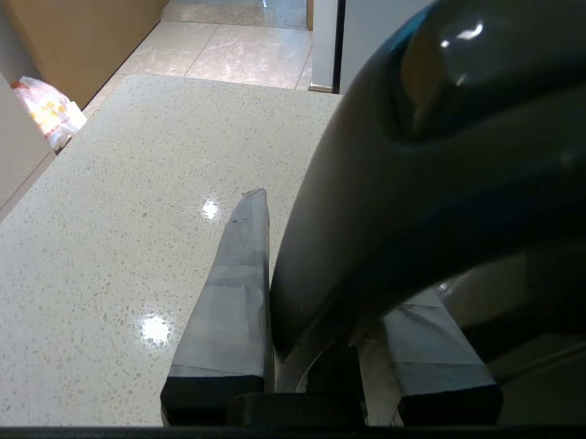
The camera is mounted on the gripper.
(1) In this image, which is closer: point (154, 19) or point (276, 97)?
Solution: point (276, 97)
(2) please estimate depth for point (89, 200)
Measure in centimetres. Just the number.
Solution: 40.6
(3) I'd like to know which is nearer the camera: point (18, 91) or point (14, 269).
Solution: point (14, 269)
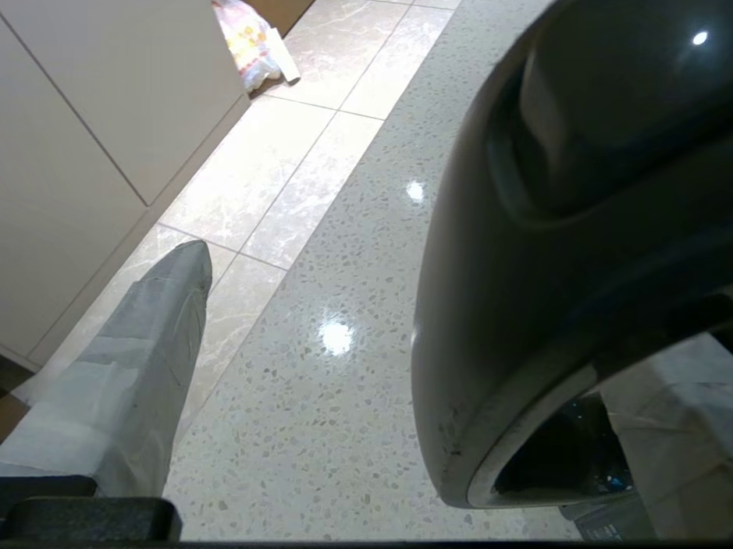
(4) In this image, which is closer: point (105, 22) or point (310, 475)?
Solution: point (310, 475)
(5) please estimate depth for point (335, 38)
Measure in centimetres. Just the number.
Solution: 186.6
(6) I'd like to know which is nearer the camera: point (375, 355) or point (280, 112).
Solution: point (375, 355)
